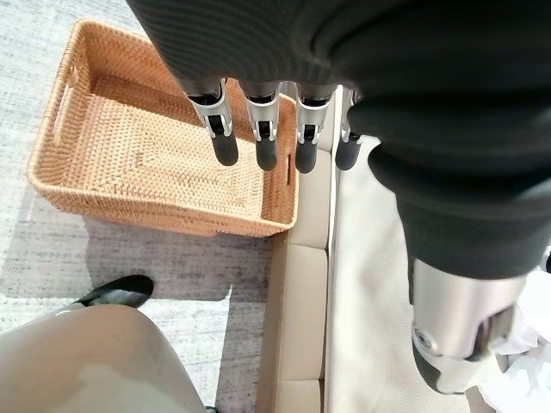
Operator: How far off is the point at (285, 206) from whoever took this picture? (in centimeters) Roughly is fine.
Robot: 50 centimeters.
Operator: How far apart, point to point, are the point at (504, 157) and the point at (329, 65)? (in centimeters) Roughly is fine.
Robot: 4 centimeters.
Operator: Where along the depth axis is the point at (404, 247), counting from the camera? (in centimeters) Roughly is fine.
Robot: 39 centimeters.
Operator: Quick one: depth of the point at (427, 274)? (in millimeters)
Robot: 64 millimeters.
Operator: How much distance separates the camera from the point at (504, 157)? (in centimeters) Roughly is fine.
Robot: 4 centimeters.
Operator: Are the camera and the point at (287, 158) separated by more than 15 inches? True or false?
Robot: True.
